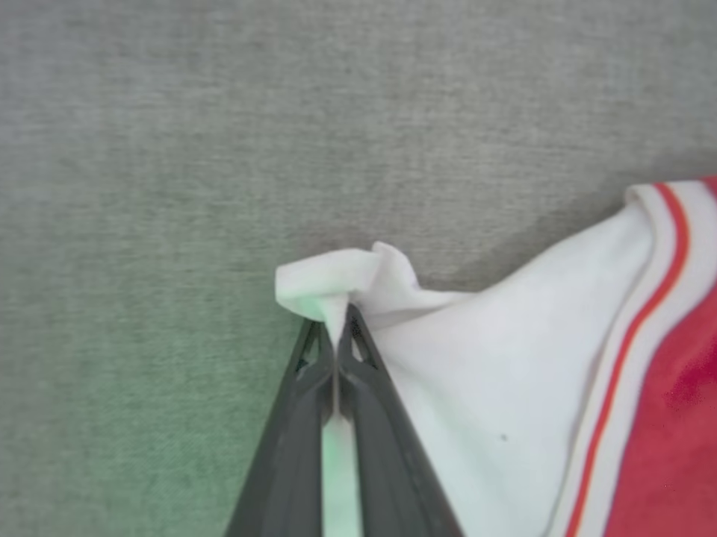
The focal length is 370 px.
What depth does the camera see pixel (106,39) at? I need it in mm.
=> 84 mm.
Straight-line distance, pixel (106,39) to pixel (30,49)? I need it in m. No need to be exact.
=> 0.02 m.
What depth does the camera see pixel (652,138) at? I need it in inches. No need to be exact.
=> 4 in.
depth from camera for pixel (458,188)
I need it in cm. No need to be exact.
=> 10 cm.
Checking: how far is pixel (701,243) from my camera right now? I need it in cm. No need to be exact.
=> 9 cm.
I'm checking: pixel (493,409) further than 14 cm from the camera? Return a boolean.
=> False
